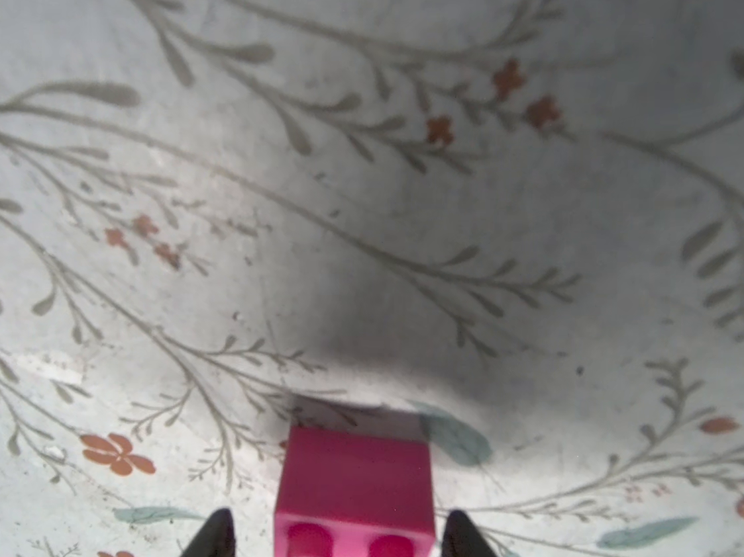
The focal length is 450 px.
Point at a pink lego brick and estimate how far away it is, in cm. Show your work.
Location: (356, 485)
Edge pixels: (275, 517), (434, 537)
Span in the image = √((434 - 275)² + (537 - 517)²) = 160 px
Real span ≈ 3.1 cm
Distance from the camera = focal length · real span / span in the image = 450 · 3.1 / 160 = 8.7 cm
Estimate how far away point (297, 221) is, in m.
0.07
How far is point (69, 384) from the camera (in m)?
0.10
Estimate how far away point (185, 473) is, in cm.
11.6
